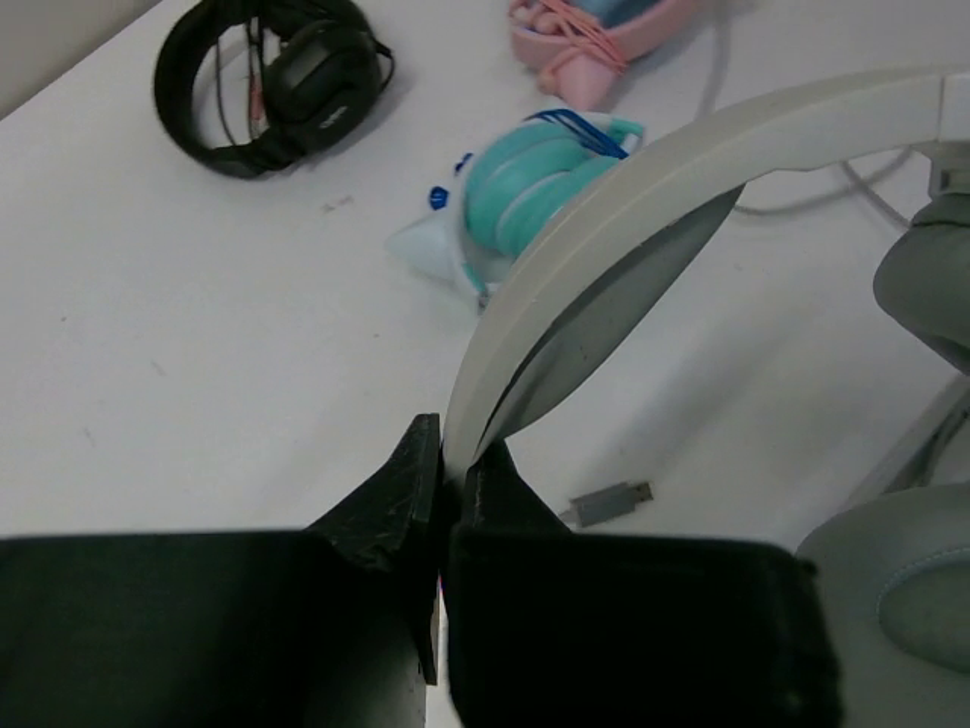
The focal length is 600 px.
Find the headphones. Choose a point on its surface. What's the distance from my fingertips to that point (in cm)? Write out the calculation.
Where the fingertips would meet: pixel (460, 436), depth ≈ 14.9 cm
Headphones: pixel (325, 79), depth ≈ 41.5 cm
Ahead = object depth − fingertip depth = 41.5 − 14.9 = 26.6 cm
Right of the fingertips ≈ -10.6 cm
Down from the fingertips ≈ -22.0 cm
Distance = √(ahead² + right² + down²) = √(26.6² + (-10.6)² + (-22.0)²) = 36.1 cm
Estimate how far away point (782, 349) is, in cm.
36.9
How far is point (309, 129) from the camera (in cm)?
43.0
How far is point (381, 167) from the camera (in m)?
0.46
